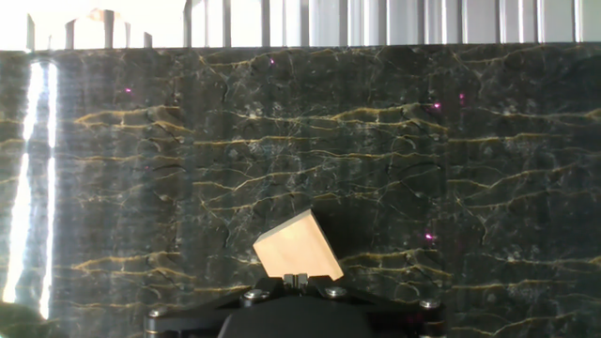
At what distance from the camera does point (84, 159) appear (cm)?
42.2 centimeters or so.
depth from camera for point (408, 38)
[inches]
Point (408, 38) sits about 16.9 inches away.
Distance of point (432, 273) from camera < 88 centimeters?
Yep.
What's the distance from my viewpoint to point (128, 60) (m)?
It's roughly 0.425 meters from the lens.
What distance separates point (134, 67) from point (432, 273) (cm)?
Just about 35.9 centimeters.
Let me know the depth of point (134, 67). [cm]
42.5 centimeters from the camera.
